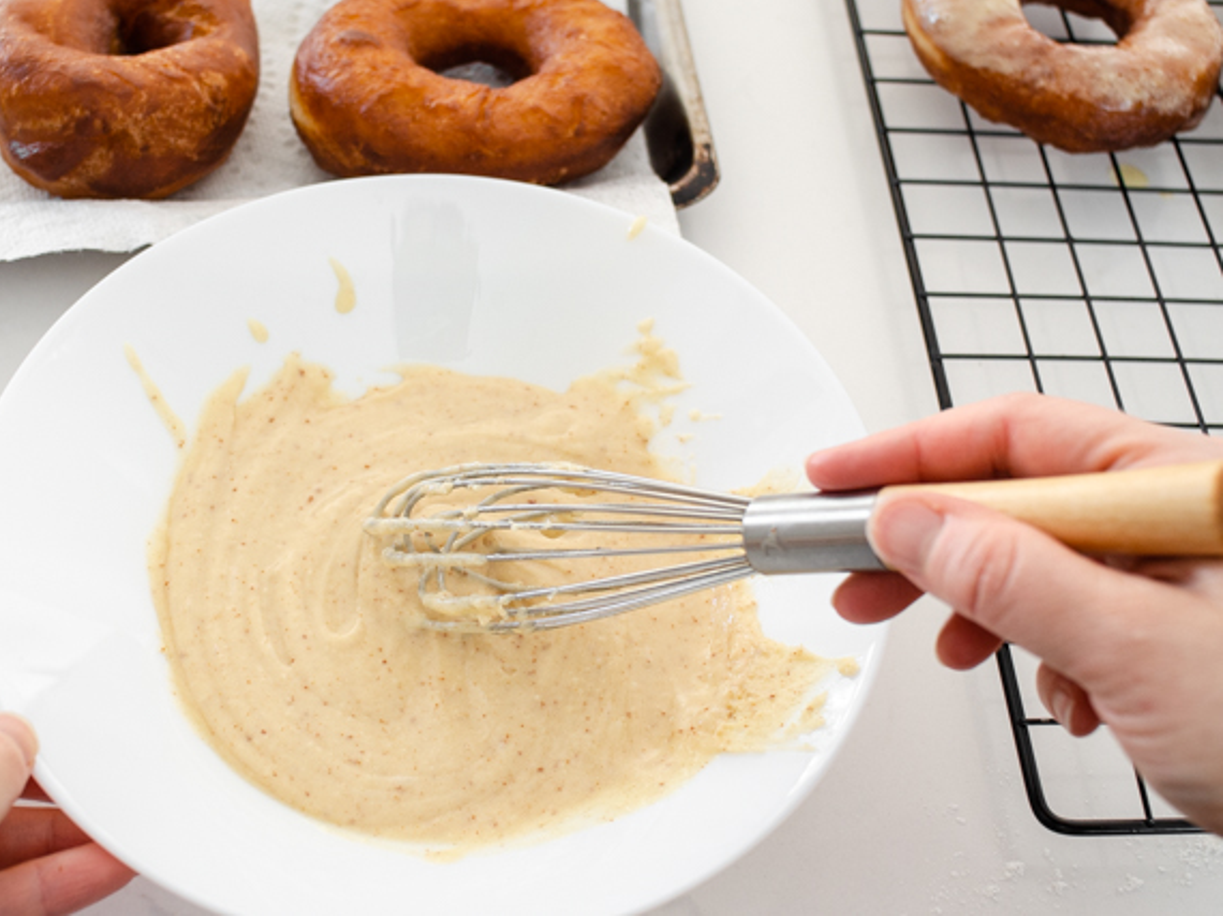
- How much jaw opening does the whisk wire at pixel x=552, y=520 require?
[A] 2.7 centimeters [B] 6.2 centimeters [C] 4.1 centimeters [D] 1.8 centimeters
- [C] 4.1 centimeters
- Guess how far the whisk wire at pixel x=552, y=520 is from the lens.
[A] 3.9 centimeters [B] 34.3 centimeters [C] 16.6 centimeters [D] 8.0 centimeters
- [B] 34.3 centimeters
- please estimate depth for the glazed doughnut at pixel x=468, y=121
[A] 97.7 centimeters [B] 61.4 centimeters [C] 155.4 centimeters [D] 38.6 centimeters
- [D] 38.6 centimeters
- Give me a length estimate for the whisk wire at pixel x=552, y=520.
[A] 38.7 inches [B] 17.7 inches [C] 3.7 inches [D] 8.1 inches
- [C] 3.7 inches
